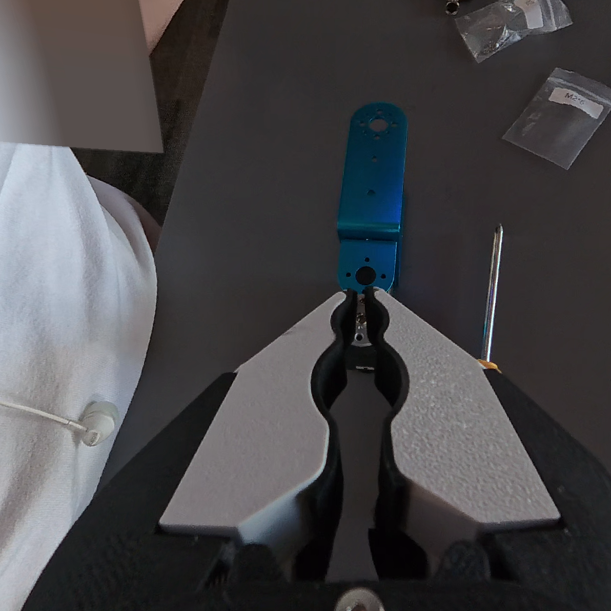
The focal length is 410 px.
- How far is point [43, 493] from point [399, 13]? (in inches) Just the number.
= 13.1
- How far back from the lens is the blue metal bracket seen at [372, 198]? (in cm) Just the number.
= 16.7
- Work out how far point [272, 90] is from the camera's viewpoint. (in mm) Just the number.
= 276
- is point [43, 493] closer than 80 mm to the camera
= No.
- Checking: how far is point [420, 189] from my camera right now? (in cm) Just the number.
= 22.8
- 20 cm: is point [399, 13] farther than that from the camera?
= Yes.
